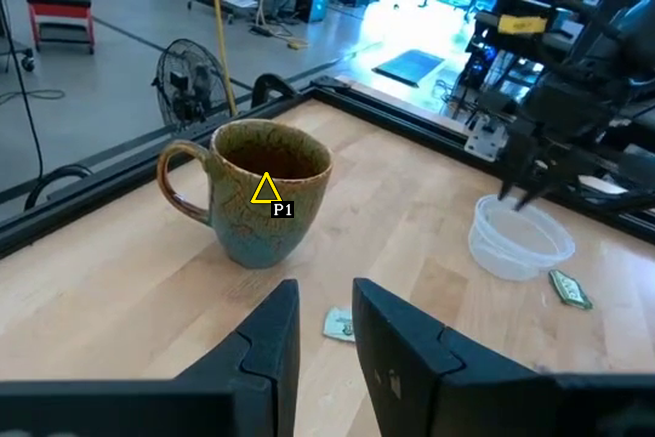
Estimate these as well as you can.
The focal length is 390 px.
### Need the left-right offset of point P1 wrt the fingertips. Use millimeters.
Left by 27 millimeters.

